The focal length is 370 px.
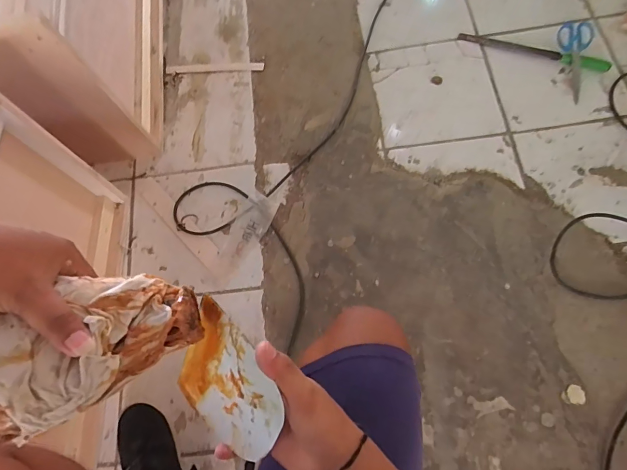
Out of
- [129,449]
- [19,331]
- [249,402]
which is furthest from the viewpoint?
[129,449]

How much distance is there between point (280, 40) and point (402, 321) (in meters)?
0.810

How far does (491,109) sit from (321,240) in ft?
1.772

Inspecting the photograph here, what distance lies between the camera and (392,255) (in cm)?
80.4

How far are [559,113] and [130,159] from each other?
105.5 cm

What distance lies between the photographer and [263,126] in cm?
93.2

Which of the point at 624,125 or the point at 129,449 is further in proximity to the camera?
the point at 624,125

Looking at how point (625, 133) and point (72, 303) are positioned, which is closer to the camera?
point (72, 303)

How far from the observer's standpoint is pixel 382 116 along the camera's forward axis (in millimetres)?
955

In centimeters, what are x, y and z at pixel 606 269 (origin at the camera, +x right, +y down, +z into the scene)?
(59.0, 7.0, 75.5)

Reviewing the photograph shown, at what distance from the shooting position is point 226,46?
3.398 ft

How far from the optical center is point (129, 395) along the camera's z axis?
0.745 metres

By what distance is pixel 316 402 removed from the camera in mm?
290

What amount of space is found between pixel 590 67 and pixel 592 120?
5.96 inches

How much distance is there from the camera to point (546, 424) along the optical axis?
27.03 inches

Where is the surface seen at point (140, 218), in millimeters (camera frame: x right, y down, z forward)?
(-397, -38, 860)

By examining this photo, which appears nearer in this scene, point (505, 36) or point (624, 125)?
point (624, 125)

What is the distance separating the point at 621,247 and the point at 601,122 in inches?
12.38

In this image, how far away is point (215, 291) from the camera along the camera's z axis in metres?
0.797

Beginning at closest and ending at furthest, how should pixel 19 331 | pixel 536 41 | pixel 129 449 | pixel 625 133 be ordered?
pixel 19 331 < pixel 129 449 < pixel 625 133 < pixel 536 41

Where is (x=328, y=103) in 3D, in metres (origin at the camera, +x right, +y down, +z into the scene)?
(0.039, -0.335, 0.954)

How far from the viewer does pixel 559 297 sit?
749 mm

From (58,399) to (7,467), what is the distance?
0.219 m
